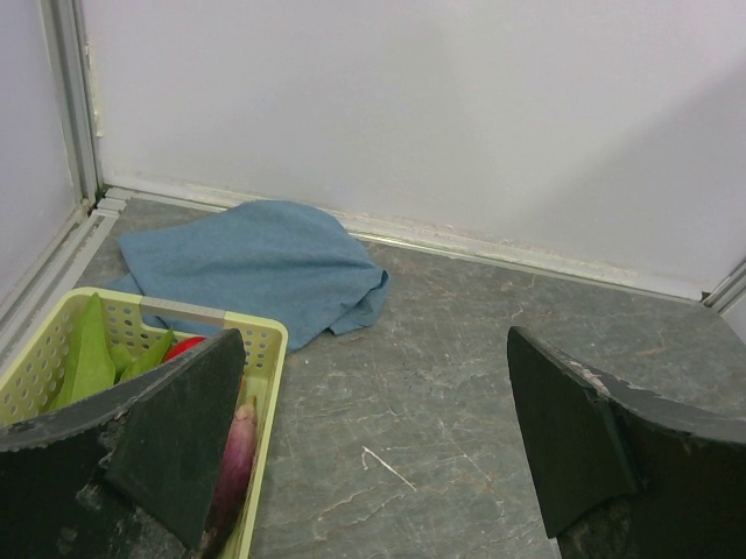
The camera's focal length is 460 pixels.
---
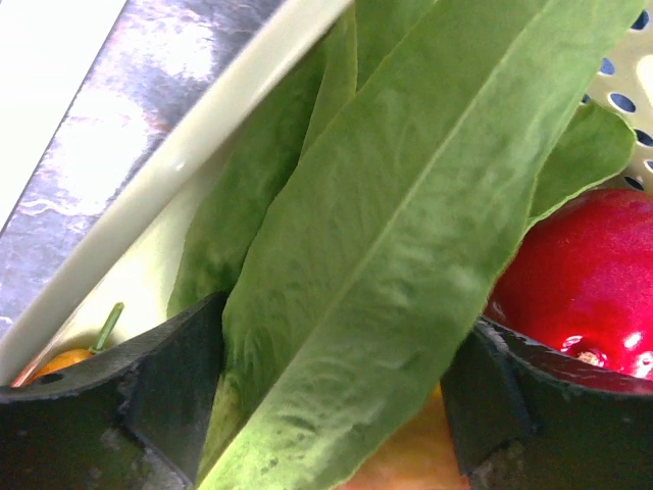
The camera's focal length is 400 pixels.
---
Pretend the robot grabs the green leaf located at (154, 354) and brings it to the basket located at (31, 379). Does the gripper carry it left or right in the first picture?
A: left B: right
A
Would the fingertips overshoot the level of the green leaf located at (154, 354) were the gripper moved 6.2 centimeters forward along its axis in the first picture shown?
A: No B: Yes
A
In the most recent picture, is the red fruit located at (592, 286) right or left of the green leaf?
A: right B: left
A
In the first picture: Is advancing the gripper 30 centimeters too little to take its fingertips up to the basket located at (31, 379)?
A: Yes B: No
B
